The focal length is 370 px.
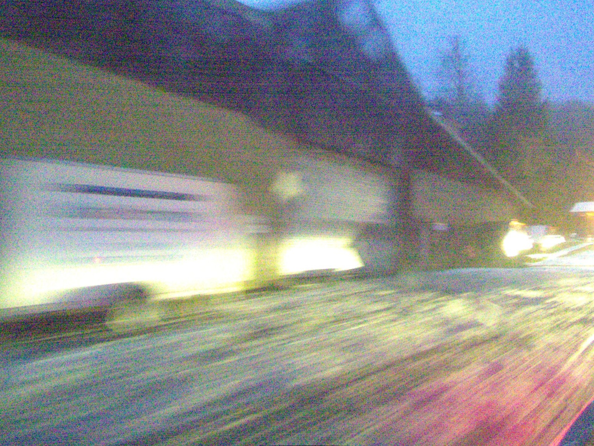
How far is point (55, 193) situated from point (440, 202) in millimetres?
14959

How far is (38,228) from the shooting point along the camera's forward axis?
15.6 ft

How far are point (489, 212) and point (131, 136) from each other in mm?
18797

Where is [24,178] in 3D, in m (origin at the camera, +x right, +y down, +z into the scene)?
(-3.38, -0.54, 4.67)

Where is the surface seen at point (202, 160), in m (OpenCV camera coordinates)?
(-2.14, -1.36, 8.46)

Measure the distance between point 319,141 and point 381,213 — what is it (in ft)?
14.4

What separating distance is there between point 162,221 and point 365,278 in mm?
7071

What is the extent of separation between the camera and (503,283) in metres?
9.38

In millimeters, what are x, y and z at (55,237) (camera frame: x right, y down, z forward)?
(-3123, 176, 4871)

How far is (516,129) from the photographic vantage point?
2879 cm

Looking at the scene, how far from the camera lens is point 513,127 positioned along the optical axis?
28844 millimetres

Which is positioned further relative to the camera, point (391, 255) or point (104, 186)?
point (391, 255)

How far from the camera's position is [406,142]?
1439 cm

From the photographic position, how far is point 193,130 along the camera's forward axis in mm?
8341

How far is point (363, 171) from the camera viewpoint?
13.5m

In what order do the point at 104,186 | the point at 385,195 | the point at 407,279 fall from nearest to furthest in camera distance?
the point at 104,186 < the point at 407,279 < the point at 385,195

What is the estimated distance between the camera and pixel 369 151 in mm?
12719

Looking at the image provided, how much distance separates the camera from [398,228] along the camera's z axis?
1493 centimetres

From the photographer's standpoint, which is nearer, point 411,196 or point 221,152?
point 221,152

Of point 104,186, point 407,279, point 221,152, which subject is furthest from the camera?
point 407,279

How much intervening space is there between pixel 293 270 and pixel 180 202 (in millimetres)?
5576

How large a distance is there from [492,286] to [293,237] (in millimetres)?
5443

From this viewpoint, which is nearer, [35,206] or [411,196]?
[35,206]
